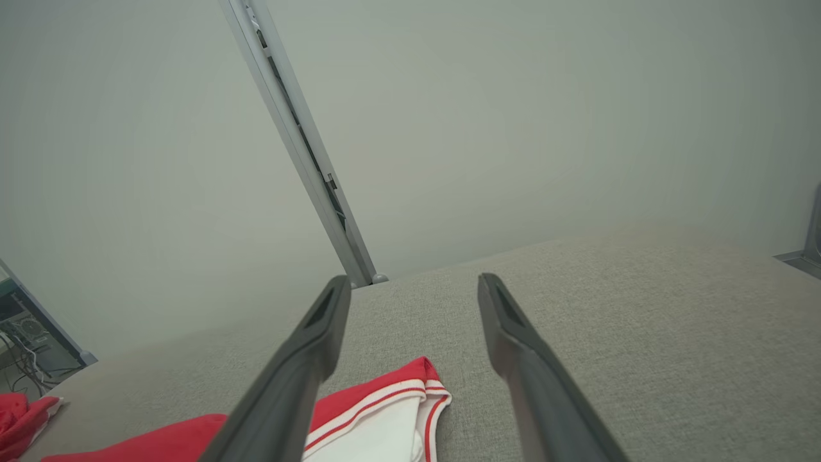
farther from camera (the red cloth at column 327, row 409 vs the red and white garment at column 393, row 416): The red cloth
